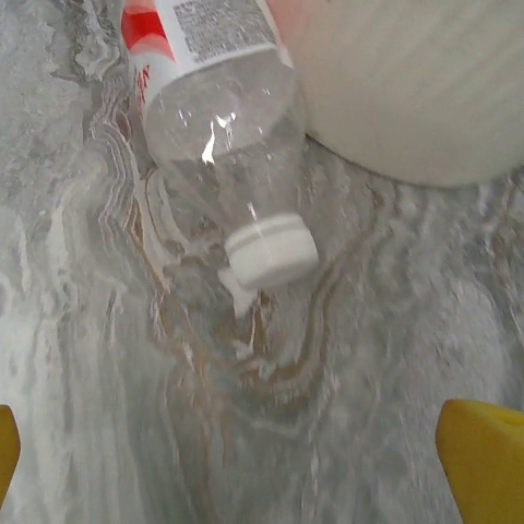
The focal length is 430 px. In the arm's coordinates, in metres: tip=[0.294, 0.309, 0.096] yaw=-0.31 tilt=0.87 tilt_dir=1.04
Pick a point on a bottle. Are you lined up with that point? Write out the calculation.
Bottle: at (218, 97)
Where the gripper would land, going straight down: (178, 433)
Gap right in the image ≈ 0.003 m
Gap up in the image ≈ 0.111 m
Image right, in the arm's axes = (cos(yaw), sin(yaw)) = (cos(-0.31), sin(-0.31)) = (0.952, -0.305)
Image up, in the arm's axes = (-sin(yaw), cos(yaw)) = (0.305, 0.952)
Move = gap right × image right + gap up × image up = 0.003 × (0.952, -0.305) + 0.111 × (0.305, 0.952) = (0.037, 0.105) m
New position = tip + move = (0.294, 0.309) + (0.037, 0.105) = (0.331, 0.414) m
Length of the move = √(0.037² + 0.105²) = 0.111 m
Lined up (within 0.02 m)? 0.111 ≥ 0.02, so no
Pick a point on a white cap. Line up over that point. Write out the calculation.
White cap: at (272, 251)
Where the gripper would land, going straight down: (178, 433)
Gap right in the image ≈ 0.023 m
Gap up in the image ≈ 0.056 m
Image right, in the arm's axes = (cos(yaw), sin(yaw)) = (cos(-0.31), sin(-0.31)) = (0.952, -0.305)
Image up, in the arm's axes = (-sin(yaw), cos(yaw)) = (0.305, 0.952)
Move = gap right × image right + gap up × image up = 0.023 × (0.952, -0.305) + 0.056 × (0.305, 0.952) = (0.039, 0.046) m
New position = tip + move = (0.294, 0.309) + (0.039, 0.046) = (0.333, 0.355) m
Length of the move = √(0.039² + 0.046²) = 0.060 m
Lined up to begin with (within 0.02 m)? 0.060 ≥ 0.02, so no
